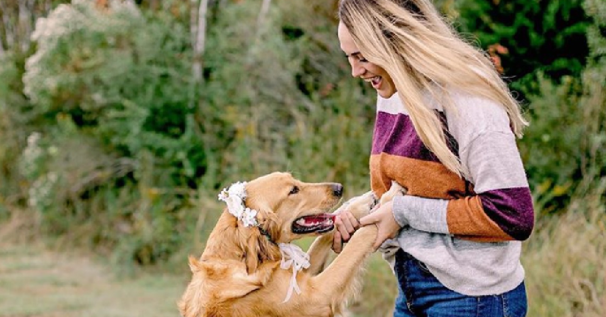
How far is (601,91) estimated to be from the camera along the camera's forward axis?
20.5 ft

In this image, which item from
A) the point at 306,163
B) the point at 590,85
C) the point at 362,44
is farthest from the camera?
the point at 306,163

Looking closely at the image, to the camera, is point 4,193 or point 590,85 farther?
point 4,193

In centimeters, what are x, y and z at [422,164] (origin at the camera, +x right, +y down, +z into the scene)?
(42, 2, 266)

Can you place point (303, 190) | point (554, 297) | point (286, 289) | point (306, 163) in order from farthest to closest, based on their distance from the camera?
point (306, 163) > point (554, 297) > point (303, 190) > point (286, 289)

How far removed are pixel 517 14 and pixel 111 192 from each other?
6.05m

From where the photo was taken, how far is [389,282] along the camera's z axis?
6515 mm

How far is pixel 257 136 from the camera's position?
936 cm

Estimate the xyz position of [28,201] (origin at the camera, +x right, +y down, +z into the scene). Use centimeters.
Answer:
(-422, 66, 1166)

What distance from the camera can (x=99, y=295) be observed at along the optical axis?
332 inches

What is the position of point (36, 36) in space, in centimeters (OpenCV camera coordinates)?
(-378, -174, 1077)

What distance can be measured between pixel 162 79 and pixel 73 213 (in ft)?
8.00

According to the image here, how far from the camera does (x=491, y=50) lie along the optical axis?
7148 mm

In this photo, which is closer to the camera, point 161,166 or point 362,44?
point 362,44

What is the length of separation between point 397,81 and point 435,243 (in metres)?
0.59

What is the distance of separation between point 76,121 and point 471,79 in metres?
9.62

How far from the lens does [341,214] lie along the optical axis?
3341 mm

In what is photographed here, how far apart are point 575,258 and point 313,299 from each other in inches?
110

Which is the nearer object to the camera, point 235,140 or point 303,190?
point 303,190

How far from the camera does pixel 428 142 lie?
2520mm

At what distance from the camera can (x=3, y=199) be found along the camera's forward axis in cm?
1203

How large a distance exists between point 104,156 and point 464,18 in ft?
18.3

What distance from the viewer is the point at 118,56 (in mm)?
10073
